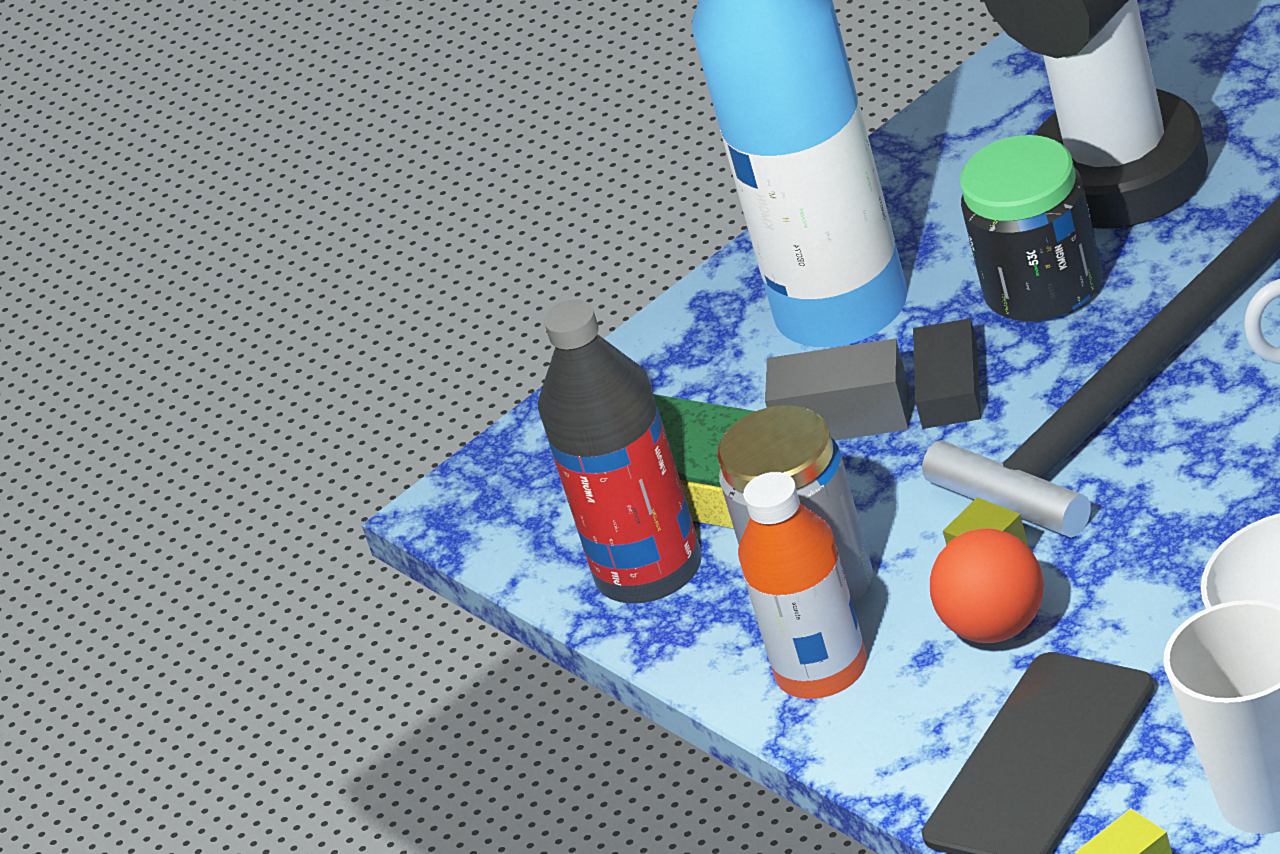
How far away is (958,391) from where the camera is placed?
10.016 feet

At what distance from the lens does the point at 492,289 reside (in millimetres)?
4494

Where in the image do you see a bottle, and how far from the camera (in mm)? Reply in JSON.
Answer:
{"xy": [799, 592], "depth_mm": 2850}

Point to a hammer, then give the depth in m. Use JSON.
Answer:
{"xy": [1101, 395], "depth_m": 3.017}

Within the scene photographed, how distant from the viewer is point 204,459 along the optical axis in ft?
14.44

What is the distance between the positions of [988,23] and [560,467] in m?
1.76

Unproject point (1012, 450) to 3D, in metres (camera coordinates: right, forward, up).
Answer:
(0.228, 3.032, -0.014)

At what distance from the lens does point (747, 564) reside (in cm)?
285.4

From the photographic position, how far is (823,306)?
10.270 ft

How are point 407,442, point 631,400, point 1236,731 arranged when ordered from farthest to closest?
point 407,442, point 631,400, point 1236,731

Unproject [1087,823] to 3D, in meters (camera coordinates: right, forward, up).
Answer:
(0.250, 2.772, -0.222)

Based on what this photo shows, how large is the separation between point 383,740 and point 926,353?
108.8 cm

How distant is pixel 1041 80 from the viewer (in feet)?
10.88

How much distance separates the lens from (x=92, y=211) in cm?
473.9

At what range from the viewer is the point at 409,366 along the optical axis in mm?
4435

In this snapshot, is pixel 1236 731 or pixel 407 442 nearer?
pixel 1236 731

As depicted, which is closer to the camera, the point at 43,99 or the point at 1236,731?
the point at 1236,731

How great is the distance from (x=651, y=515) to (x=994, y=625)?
0.755 feet

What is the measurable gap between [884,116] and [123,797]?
998 millimetres
